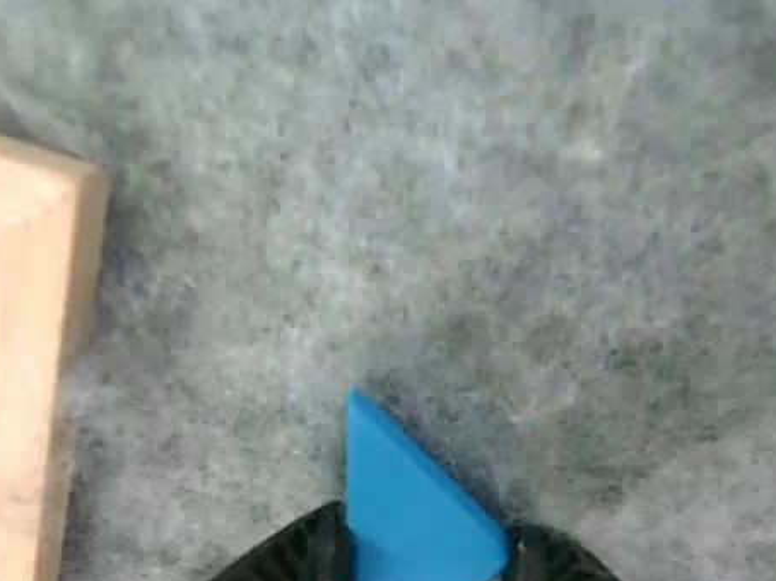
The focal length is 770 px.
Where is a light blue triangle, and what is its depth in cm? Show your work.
Position in the image: (409, 515)
Endpoints: (353, 535), (505, 532)
Size in pixels = √((505 - 353)² + (535 - 532)²) = 152 px
Physical size ≈ 2.2 cm
Depth = focal length · physical size / size in pixels = 770 · 2.2 / 152 = 11.1 cm
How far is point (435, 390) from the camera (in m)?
0.112
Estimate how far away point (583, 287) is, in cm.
10.5
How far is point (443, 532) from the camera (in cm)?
11.0
